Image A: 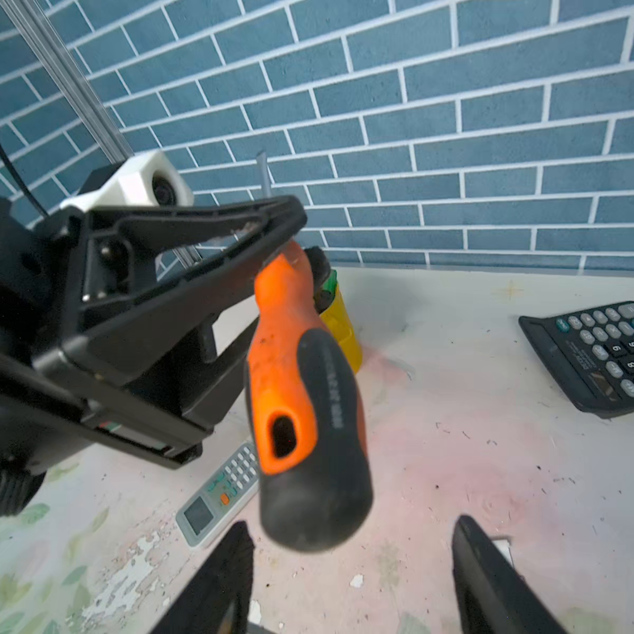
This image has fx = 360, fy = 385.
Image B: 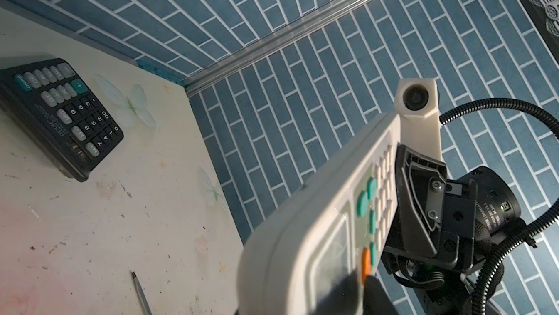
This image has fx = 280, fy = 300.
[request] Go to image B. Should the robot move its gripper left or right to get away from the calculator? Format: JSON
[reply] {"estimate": "right"}
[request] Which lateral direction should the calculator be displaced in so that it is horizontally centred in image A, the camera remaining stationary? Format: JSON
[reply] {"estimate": "left"}
